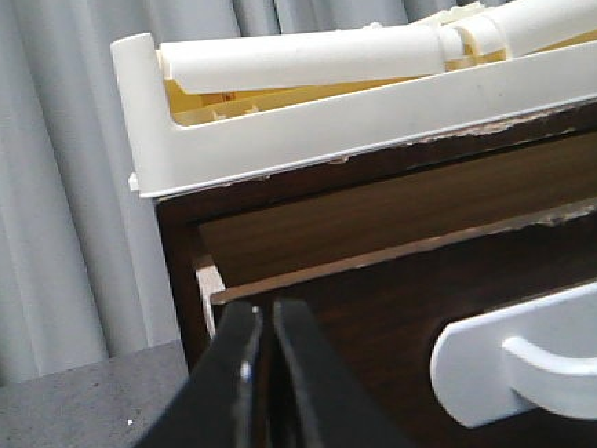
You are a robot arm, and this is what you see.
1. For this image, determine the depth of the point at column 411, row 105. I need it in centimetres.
32.0 centimetres.
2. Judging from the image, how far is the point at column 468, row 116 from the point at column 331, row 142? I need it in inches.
Best guess: 2.7 inches.
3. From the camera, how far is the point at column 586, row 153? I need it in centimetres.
44.0 centimetres or so.
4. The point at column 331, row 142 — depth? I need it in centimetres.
The camera is 31.4 centimetres from the point at column 331, row 142.
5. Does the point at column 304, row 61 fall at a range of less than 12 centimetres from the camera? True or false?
false
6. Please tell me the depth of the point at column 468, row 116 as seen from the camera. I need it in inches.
Around 12.8 inches.
